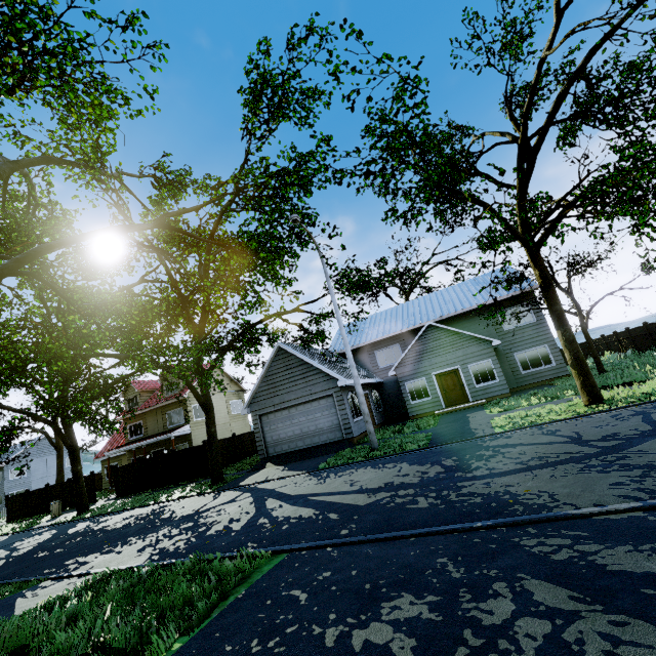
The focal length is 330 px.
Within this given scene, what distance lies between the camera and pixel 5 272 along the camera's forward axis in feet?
31.0

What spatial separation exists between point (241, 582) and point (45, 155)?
54.4ft

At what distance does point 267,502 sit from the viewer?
9.71 meters

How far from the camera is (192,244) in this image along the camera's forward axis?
20.0 metres

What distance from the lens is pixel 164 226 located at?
1155 cm

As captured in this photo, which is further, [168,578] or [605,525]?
[168,578]

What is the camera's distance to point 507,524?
14.6 ft

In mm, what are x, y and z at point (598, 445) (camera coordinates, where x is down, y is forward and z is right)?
(2429, 6789, 5590)

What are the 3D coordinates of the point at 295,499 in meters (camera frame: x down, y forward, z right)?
(4.78, 9.14, -0.90)

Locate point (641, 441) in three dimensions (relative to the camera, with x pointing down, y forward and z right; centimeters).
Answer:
(219, 634, 606)

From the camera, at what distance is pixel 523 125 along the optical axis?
11031mm

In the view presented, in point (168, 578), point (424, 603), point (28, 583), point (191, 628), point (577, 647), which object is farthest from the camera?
point (28, 583)

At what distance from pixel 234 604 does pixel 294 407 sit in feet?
48.4

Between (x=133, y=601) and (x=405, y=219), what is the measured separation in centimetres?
1393

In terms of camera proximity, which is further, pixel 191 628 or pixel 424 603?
pixel 191 628

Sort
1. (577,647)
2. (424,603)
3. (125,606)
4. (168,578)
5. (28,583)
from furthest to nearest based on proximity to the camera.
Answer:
(28,583) > (168,578) > (125,606) > (424,603) > (577,647)

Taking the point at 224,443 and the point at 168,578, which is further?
the point at 224,443

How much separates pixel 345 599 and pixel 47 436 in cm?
3974

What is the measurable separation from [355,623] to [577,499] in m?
3.68

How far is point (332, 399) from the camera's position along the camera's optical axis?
709 inches

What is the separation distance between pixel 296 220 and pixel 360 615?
13.1 m

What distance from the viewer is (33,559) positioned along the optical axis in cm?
1071

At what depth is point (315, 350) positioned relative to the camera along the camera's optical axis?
23.1m
